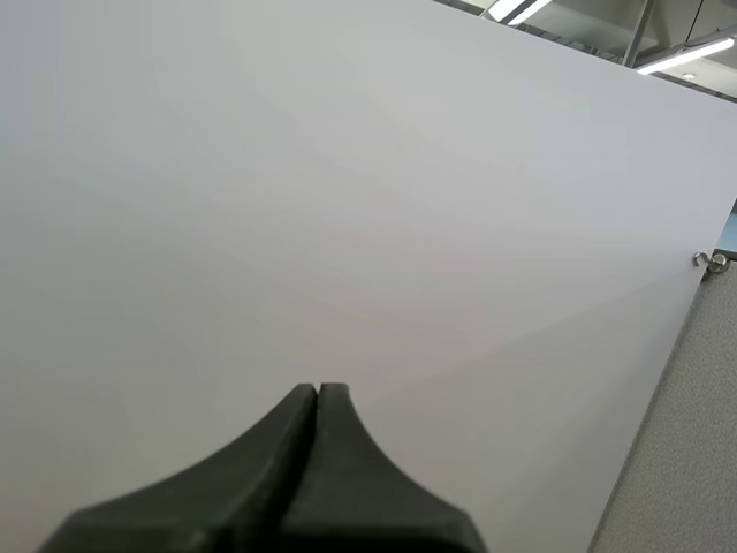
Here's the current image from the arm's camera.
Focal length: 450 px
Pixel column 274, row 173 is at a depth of 417 millimeters.
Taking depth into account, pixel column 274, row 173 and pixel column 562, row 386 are 387 millimeters apart.
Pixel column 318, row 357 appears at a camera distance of 466 millimeters.
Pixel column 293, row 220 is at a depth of 429 millimeters.
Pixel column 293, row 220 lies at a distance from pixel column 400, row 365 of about 189 millimeters.
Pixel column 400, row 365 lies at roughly 478 millimeters from the camera.
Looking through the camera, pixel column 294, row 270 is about 441 millimeters away.
